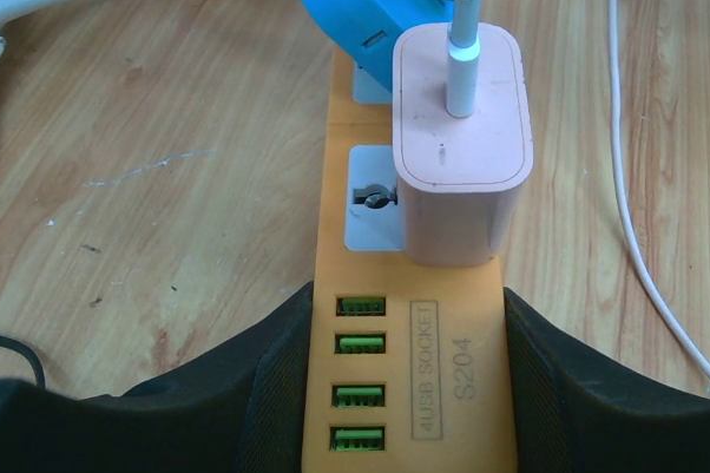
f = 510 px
If the photo were rotated 180 degrees, which side would the pink charger plug end up on, left or right?
left
Suppose someone pokes the pink charger plug so it slides right in the picture; does it go away from the centre or toward the centre of the frame?
away from the centre
